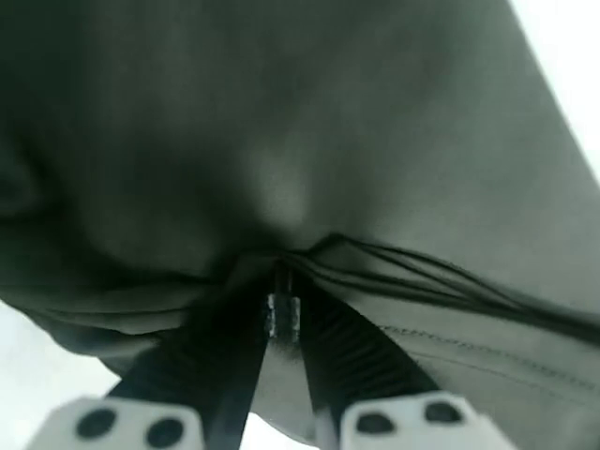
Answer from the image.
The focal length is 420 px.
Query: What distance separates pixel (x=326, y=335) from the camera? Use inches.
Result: Close to 4.0 inches.
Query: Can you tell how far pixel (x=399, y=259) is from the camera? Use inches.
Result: 4.9 inches from the camera.
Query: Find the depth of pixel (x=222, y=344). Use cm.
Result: About 9.7 centimetres from the camera.
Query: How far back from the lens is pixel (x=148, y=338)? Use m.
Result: About 0.140 metres.
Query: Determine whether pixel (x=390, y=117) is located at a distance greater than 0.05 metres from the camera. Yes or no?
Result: Yes.
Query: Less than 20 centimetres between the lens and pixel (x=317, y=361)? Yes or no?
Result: Yes.
